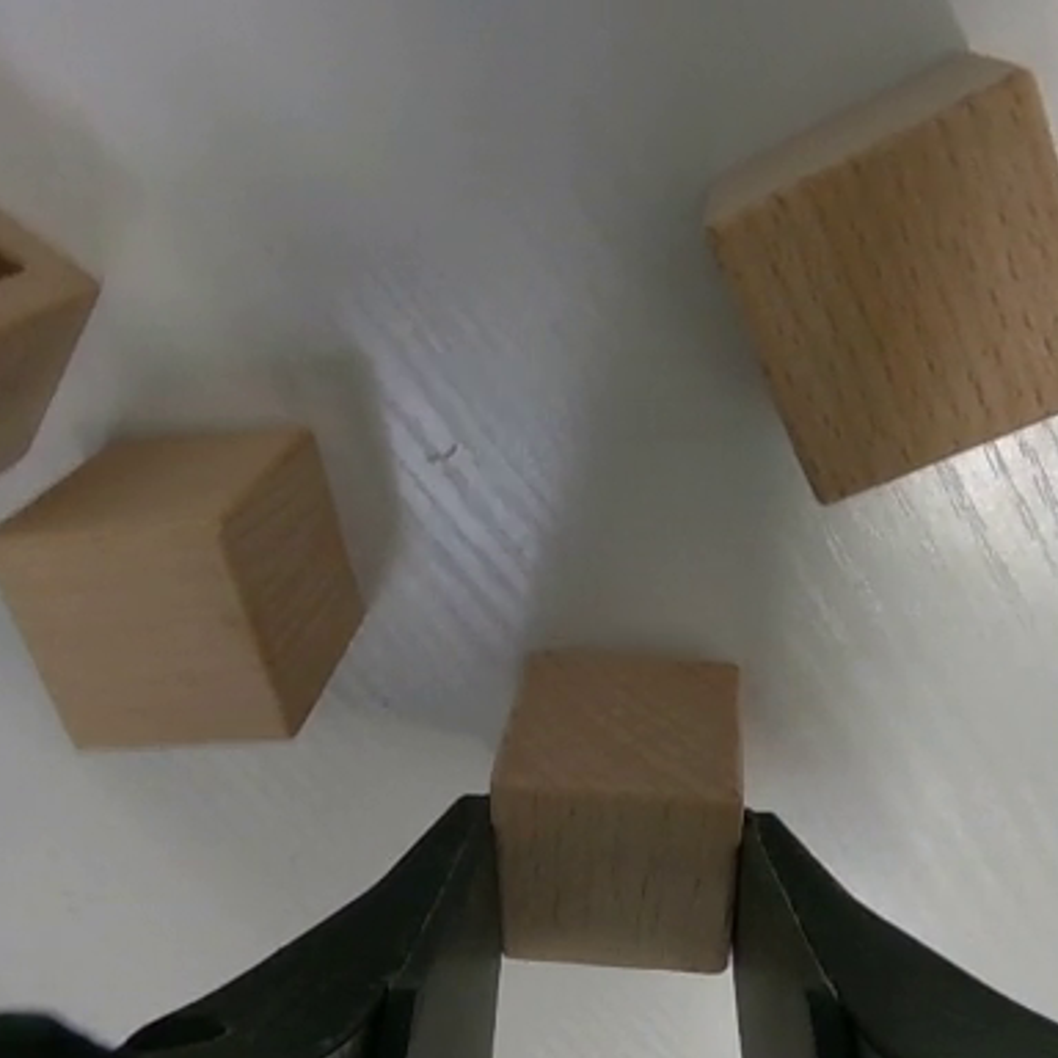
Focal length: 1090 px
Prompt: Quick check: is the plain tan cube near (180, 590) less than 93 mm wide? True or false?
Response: True.

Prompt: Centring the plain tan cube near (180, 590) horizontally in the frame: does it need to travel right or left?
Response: right

